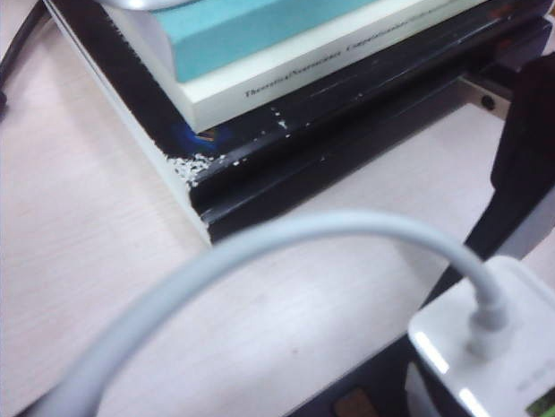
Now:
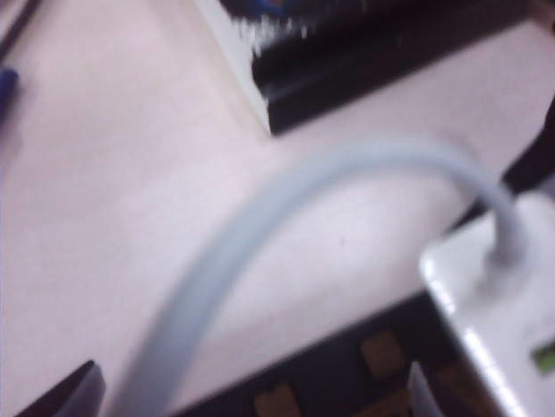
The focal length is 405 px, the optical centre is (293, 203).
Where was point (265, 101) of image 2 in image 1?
[205, 223]
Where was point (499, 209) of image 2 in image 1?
moved
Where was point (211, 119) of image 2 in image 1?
[153, 242]
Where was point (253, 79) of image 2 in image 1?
[192, 205]
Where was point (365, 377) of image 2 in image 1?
out of view
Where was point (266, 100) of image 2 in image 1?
[206, 223]
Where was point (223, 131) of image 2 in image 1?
[165, 252]
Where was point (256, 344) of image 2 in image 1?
out of view
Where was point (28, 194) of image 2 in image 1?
out of view
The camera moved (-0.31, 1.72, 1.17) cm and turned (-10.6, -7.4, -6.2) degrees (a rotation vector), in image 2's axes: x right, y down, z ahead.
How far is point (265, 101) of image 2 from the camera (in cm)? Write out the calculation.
In image 1: (205, 223)
Lens distortion: small
Corrected for the turn = (205, 223) rotated by (10.6, 7.4, 6.2) degrees = (260, 141)
Parallax in y = 141 - 101 = 40 px
Pixels from centre = 141 - 203 = -62 px
Depth = (focal length * move down - pixels from centre * move ahead) / parallax = (405 * 1.72 - (-62) * 1.17) / 40 = (696.6 - (-72.54)) / 40 = 769.14 / 40 = 19.2 cm
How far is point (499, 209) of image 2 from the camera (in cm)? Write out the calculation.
In image 1: it moved, so can't triangulate
Estimated depth ~ 9.0 cm
